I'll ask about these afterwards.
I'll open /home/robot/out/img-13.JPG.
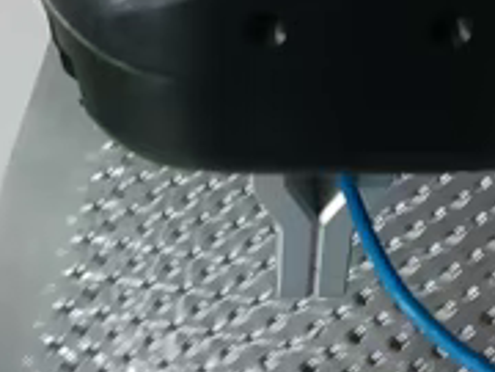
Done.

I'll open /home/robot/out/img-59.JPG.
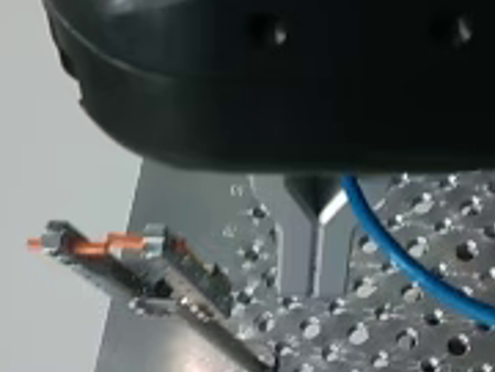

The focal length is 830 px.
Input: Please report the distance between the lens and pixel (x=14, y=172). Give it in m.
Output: 1.028
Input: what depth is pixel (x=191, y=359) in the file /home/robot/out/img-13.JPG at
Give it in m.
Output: 0.408
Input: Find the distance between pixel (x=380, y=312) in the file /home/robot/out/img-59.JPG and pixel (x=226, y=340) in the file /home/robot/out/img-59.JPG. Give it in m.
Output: 0.081
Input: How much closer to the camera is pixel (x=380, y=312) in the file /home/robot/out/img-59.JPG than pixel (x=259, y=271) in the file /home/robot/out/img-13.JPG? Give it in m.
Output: 0.079
